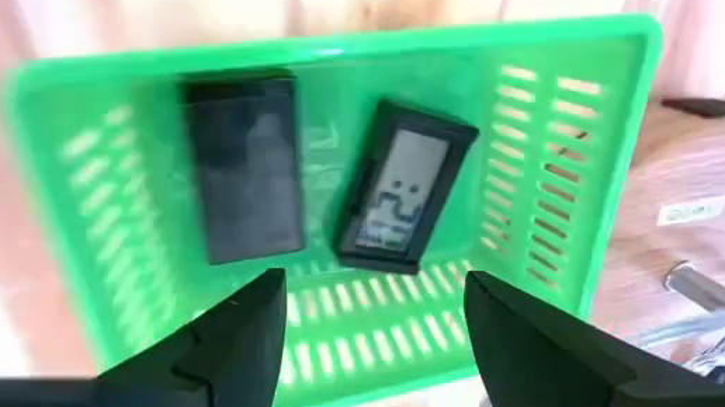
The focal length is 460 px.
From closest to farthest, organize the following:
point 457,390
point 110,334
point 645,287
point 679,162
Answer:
1. point 110,334
2. point 679,162
3. point 645,287
4. point 457,390

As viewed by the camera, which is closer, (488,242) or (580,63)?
(580,63)

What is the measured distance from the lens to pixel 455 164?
0.556ft

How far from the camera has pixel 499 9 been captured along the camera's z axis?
166mm

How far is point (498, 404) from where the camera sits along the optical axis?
3.56 inches

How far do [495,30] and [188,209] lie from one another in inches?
4.33

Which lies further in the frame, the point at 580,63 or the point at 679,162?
the point at 679,162

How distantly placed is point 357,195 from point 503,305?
8.9 cm

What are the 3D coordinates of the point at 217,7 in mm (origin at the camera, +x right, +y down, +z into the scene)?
(-44, -59, 137)

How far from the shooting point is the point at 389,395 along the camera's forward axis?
0.496ft

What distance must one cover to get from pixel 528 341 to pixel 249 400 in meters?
0.048

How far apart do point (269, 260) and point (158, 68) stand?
9.7 cm

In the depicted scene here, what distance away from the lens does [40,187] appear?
90 millimetres

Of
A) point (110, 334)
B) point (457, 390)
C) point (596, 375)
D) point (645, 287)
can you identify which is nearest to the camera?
point (596, 375)

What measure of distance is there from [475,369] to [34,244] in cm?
15.8

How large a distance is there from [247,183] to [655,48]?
0.120 meters

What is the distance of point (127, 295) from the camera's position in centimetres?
12.3

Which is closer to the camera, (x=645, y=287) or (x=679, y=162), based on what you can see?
(x=679, y=162)

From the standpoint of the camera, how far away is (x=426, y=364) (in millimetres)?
158

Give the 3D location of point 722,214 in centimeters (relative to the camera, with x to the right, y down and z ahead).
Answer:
(15.1, 0.5, 20.0)

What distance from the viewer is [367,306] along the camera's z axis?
0.177 metres

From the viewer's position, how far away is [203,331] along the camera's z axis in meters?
0.071

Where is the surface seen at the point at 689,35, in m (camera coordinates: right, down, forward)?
(0.133, -0.069, 0.196)
